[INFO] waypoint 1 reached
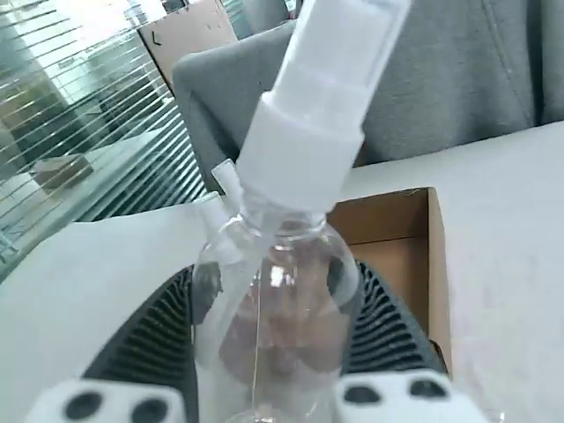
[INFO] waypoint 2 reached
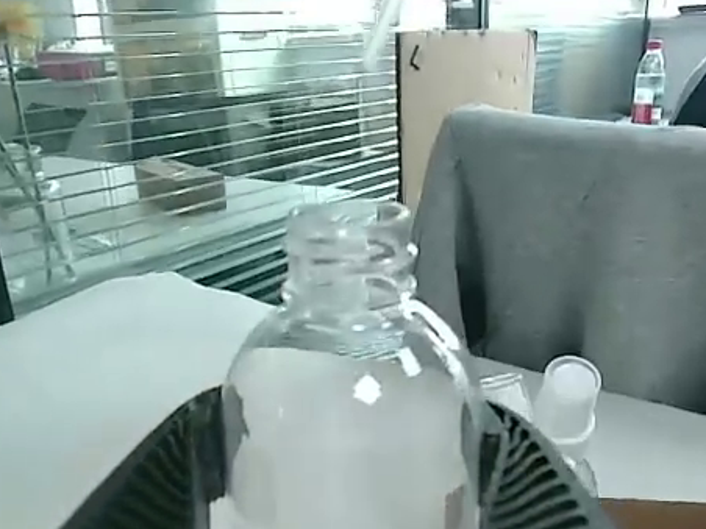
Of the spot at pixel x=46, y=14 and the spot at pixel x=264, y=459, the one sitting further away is the spot at pixel x=46, y=14.
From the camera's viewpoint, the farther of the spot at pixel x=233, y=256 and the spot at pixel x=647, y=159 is the spot at pixel x=233, y=256.
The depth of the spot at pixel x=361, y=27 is 116.3 centimetres.
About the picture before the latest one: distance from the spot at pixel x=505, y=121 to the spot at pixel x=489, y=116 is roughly 1.8 centimetres
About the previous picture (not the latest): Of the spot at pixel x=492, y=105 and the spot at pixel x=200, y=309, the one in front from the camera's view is the spot at pixel x=200, y=309.
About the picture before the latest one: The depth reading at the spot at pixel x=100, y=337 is 47.7 centimetres.
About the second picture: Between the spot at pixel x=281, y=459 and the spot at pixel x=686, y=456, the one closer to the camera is the spot at pixel x=281, y=459.
